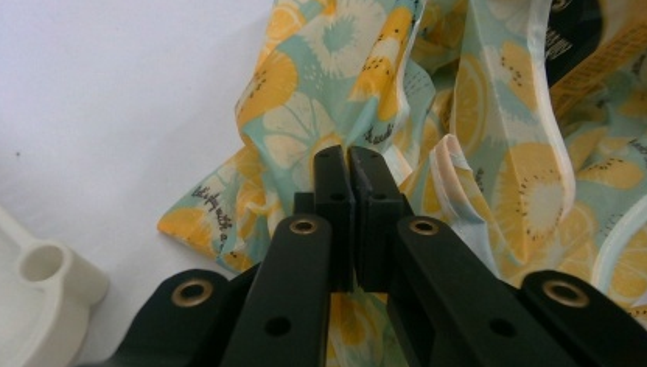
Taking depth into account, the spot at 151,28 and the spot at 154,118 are 7.8 centimeters apart.
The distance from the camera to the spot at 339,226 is 8.7 centimeters.
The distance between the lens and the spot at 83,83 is 19.6 centimeters.
